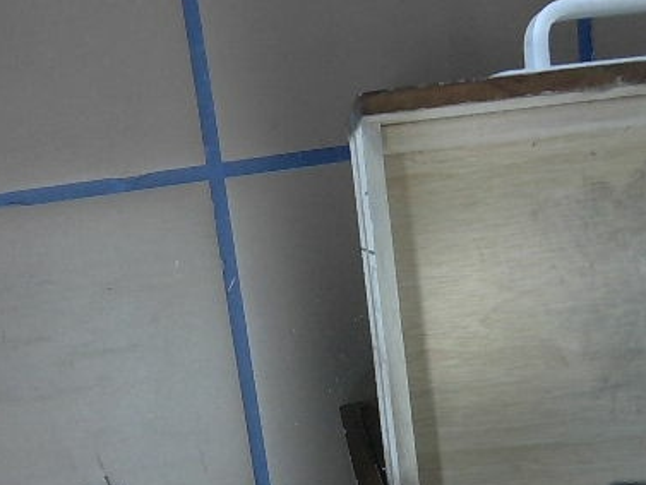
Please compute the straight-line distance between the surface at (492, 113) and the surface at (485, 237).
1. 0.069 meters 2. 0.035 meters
1.
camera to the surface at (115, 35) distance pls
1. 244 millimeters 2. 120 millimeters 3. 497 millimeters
3.
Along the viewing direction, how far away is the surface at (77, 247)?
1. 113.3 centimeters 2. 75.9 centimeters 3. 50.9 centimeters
3.
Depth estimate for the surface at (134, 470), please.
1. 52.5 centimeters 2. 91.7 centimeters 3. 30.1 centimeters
1.
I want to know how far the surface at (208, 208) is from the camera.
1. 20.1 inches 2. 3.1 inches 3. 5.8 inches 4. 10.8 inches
1.
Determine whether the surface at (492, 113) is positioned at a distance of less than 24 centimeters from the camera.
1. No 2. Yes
1.
